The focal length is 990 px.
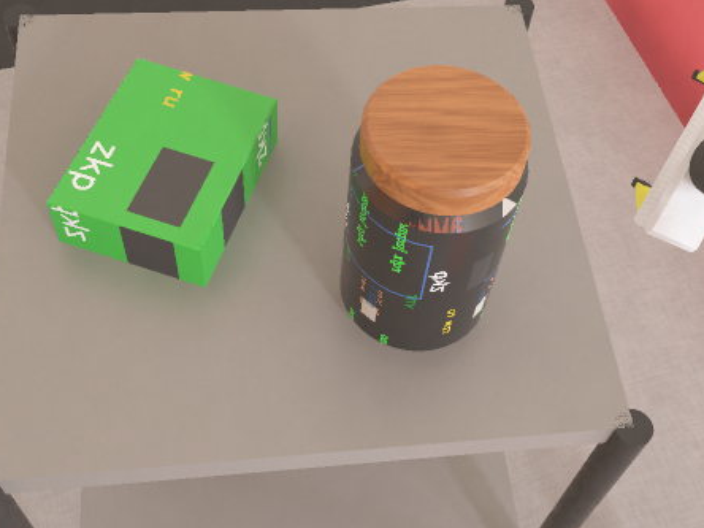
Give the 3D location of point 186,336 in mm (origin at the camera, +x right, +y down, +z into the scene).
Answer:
(-72, 32, 431)

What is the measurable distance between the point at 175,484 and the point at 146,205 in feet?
0.842

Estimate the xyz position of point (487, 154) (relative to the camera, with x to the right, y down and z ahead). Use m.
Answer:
(0.048, -0.038, 0.345)

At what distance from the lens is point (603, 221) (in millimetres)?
1053

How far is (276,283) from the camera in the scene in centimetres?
44.8

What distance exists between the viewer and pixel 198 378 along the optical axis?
42.0 centimetres

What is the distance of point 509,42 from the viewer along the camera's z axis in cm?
54.0

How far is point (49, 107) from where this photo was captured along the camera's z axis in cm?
49.6

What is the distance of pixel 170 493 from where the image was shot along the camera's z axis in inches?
24.46

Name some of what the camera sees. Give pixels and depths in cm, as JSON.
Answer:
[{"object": "box", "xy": [165, 172], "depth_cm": 43.9}, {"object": "jar", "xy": [430, 203], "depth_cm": 34.1}]

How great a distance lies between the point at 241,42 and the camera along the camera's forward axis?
20.77 inches

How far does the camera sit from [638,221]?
2.279ft

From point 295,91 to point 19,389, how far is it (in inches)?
8.00
